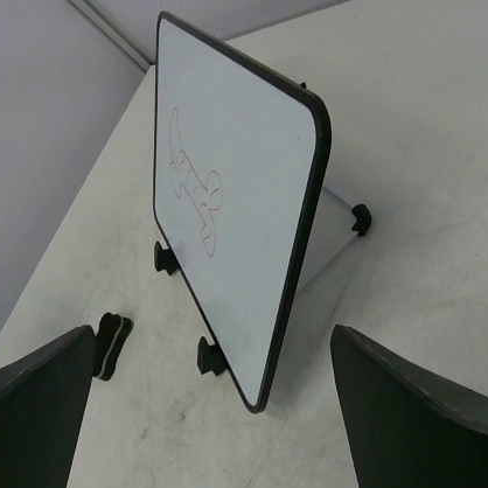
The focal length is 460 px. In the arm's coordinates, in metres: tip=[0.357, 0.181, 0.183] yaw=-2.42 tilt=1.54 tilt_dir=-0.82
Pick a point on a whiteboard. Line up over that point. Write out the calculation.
Whiteboard: at (243, 137)
Going straight down, the gripper lands at: (413, 455)
Error right in the image ≈ -0.005 m
Error up in the image ≈ 0.151 m
Image right, in the arm's axes = (cos(yaw), sin(yaw)) = (cos(-2.42), sin(-2.42)) = (-0.751, -0.661)
Image up, in the arm's axes = (-sin(yaw), cos(yaw)) = (0.661, -0.751)
Move = error right × image right + error up × image up = -0.005 × (-0.751, -0.661) + 0.151 × (0.661, -0.751) = (0.104, -0.110) m
Goal = tip + move = (0.357, 0.181) + (0.104, -0.110) = (0.461, 0.071) m
Distance to move = √(0.104² + (-0.110)²) = 0.151 m
Already lined up (within 0.02 m)? 0.151 ≥ 0.02, so no
